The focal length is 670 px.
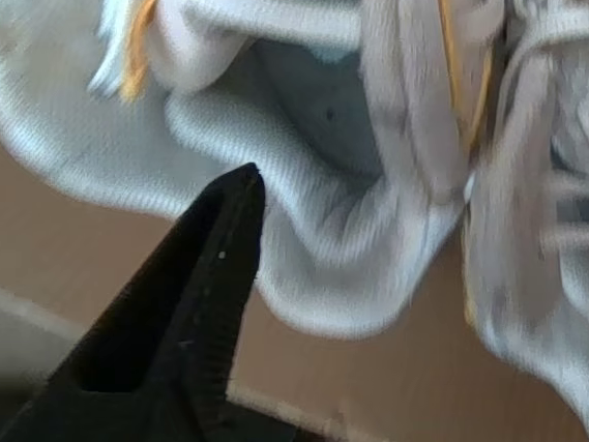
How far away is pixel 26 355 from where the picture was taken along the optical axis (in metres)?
0.45

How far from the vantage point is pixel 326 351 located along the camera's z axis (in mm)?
204

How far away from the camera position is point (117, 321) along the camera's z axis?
92mm

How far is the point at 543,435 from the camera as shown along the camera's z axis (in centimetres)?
19.4

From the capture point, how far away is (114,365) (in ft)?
0.29

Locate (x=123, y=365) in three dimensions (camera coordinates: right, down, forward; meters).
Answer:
(-0.021, 0.018, 0.090)

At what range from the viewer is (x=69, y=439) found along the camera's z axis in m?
0.08

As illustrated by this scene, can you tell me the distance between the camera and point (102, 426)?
77mm

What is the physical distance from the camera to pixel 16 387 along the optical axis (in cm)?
46.8

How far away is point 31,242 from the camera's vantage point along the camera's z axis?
0.21m
